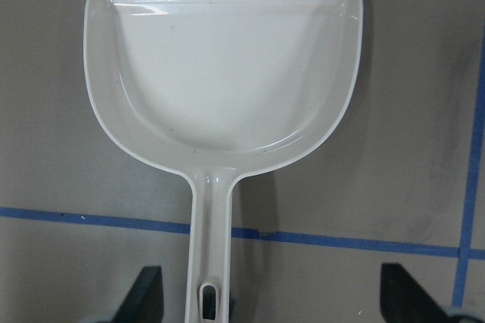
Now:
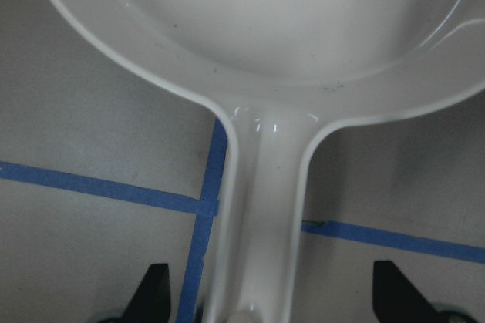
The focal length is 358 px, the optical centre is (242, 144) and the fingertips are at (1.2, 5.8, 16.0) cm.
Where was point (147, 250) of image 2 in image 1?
[170, 260]
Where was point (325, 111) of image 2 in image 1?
[242, 168]
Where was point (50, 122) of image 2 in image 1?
[109, 189]
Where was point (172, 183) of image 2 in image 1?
[180, 218]
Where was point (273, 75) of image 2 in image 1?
[227, 150]
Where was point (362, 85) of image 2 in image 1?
[274, 150]
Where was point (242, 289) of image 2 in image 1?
[209, 266]
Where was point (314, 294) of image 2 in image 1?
[275, 280]
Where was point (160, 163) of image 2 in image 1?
[172, 206]
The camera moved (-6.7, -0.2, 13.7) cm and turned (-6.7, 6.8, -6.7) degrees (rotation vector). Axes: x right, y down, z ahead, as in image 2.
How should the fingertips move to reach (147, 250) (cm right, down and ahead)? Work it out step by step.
Same point in image 1: (170, 260)
Lens distortion: small
Without the rotation = (170, 260) rotated by (6.7, -6.8, 6.7) degrees = (117, 207)
Disparity in y = 207 − 250 = -43 px
Pixels from centre = 207 − 144 = 63 px
Depth = (focal length × move down − pixels from centre × move ahead) / disparity = (358 × (-0.2) − 63 × 13.7) / (-43) = (-71.6 − 863.1) / (-43) = -934.7 / (-43) = 21.7 cm
Right of the camera = (x − centre x) × depth / focal length = (147 − 242) × 21.7 / 358 = -5.8 cm
Down from the camera = (y − centre y) × depth / focal length = (250 − 144) × 21.7 / 358 = 6.4 cm
From the fingertips = (right, down, depth) − fingertips = (-5.8, 6.4, 21.7) − (1.2, 5.8, 16.0) = (-7.0, 0.6, 5.7) cm
Between the fingers? no
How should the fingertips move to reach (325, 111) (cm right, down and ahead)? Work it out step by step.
Same point in image 1: (242, 168)
Lens distortion: small
Without the rotation = (242, 168) rotated by (6.7, -6.8, 6.7) degrees = (199, 123)
Disparity in x = 199 − 325 = -126 px
Pixels from centre = 199 − 242 = -43 px
Depth = (focal length × move right − pixels from centre × move ahead) / disparity = (358 × (-6.7) − (-43) × 13.7) / (-126) = (-2398.6 − (-589.1)) / (-126) = -1809.5 / (-126) = 14.4 cm
Right of the camera = (x − centre x) × depth / focal length = (325 − 242) × 14.4 / 358 = 3.3 cm
Down from the camera = (y − centre y) × depth / focal length = (111 − 144) × 14.4 / 358 = -1.3 cm
From the fingertips = (right, down, depth) − fingertips = (3.3, -1.3, 14.4) − (1.2, 5.8, 16.0) = (2.1, -7.1, -1.6) cm
Between the fingers? no
